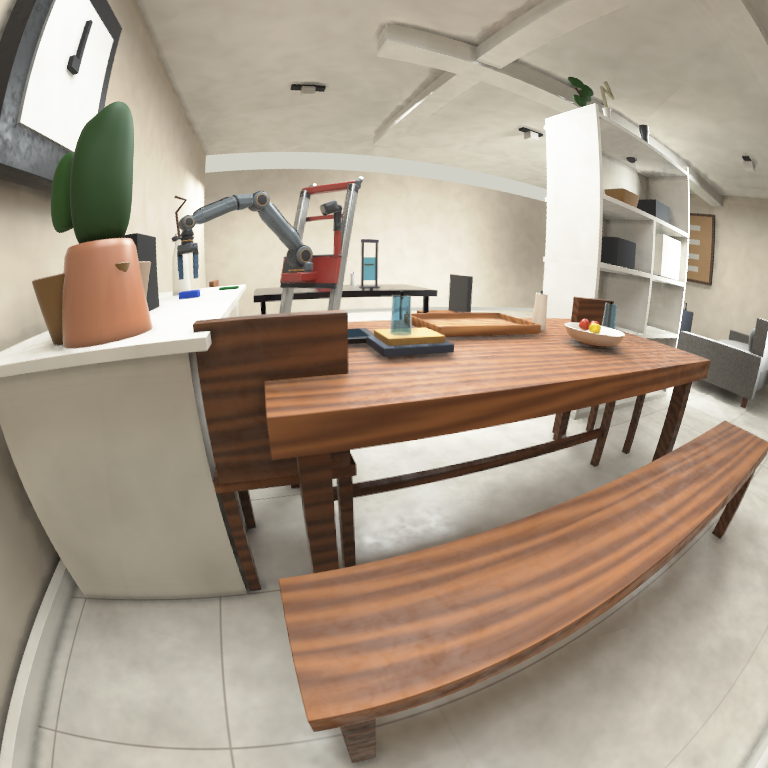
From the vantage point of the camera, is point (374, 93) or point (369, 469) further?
point (374, 93)

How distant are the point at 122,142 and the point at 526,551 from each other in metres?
1.29

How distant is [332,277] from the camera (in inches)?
79.76

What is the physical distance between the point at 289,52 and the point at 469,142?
333.2 cm

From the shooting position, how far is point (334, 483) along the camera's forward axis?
168.9cm

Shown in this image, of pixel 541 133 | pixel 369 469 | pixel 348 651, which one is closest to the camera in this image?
pixel 348 651

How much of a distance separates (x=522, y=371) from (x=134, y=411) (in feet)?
3.30

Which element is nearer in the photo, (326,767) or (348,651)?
(348,651)

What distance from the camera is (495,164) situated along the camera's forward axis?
5.55m

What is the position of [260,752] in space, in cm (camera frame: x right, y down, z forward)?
(-30.0, 89.7, 50.8)

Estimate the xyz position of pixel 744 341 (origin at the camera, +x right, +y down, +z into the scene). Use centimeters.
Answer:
(567.4, -66.9, 361.5)

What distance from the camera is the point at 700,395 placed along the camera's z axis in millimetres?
2875

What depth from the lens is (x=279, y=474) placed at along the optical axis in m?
0.90

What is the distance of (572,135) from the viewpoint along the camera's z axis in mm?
1902

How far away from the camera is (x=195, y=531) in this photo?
0.89 metres

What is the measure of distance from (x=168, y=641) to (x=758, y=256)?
7.80 meters

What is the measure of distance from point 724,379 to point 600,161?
2805mm

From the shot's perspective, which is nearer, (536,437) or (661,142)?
(536,437)

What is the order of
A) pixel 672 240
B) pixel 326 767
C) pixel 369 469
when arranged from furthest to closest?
pixel 672 240 → pixel 369 469 → pixel 326 767

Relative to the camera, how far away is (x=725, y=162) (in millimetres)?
2538

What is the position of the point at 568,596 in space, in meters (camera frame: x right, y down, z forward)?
(0.328, 0.378, 0.505)

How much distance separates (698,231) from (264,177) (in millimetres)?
8310

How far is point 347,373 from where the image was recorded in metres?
0.88
